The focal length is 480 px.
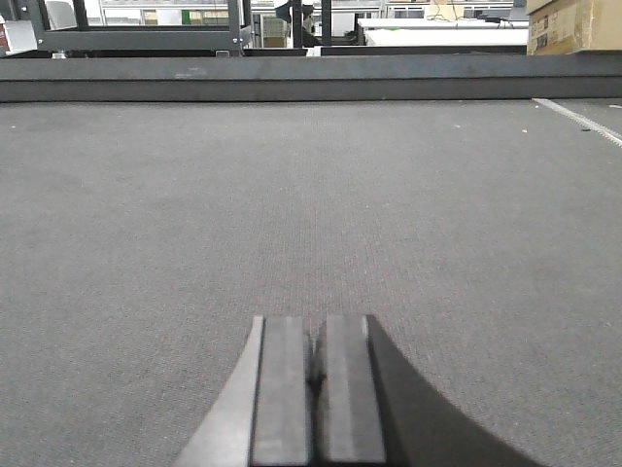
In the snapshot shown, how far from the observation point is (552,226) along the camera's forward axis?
44.7 centimetres

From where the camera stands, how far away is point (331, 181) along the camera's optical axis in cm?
55.2

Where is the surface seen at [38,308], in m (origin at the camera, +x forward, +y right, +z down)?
(0.351, -0.196, 0.066)

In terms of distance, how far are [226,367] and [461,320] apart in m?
0.160

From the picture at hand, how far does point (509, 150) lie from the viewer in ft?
2.103

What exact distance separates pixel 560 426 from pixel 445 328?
0.093 meters

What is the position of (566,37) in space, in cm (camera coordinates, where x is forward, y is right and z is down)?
(102.9, 54.2, -38.3)

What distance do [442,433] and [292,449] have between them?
22 mm

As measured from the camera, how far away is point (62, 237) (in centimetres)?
44.4

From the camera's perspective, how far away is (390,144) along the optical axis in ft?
2.191

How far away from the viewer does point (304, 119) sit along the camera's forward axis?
79.7 cm

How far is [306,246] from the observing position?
0.422 metres

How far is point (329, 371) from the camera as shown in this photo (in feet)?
0.299

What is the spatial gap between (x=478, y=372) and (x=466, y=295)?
63mm

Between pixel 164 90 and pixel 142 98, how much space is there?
52mm

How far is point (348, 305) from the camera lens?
1.149ft

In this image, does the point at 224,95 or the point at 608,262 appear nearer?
the point at 608,262

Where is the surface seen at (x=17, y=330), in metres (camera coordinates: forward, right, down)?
(0.331, -0.200, 0.077)

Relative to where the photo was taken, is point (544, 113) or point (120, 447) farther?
point (544, 113)

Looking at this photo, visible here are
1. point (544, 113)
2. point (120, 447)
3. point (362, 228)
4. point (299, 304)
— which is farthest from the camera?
point (544, 113)

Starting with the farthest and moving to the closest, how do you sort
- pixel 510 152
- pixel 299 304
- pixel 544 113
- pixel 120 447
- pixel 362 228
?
pixel 544 113, pixel 510 152, pixel 362 228, pixel 299 304, pixel 120 447

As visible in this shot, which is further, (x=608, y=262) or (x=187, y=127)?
(x=187, y=127)

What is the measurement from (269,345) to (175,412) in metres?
0.210
